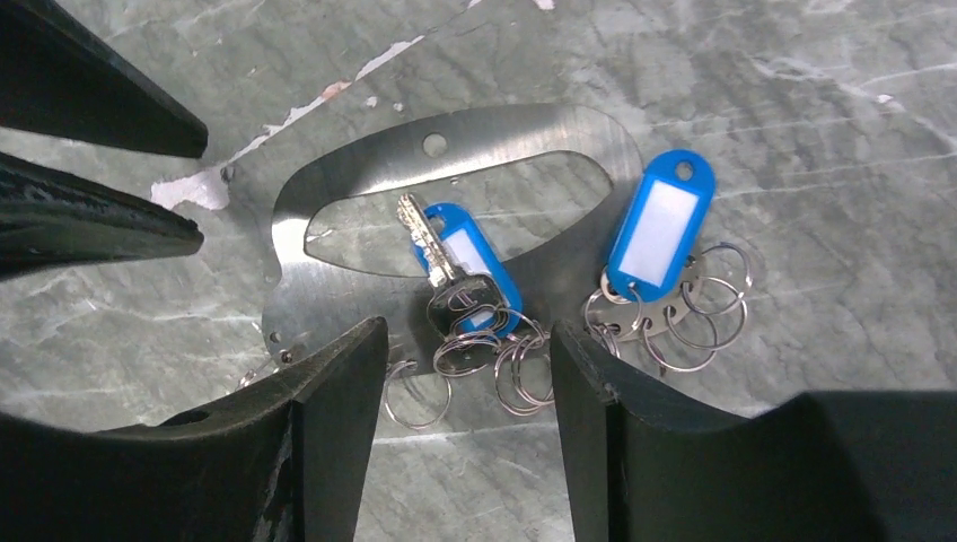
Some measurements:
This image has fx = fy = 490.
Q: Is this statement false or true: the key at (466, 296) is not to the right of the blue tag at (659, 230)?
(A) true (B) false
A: A
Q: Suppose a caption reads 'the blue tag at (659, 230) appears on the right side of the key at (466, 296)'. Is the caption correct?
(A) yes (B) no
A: A
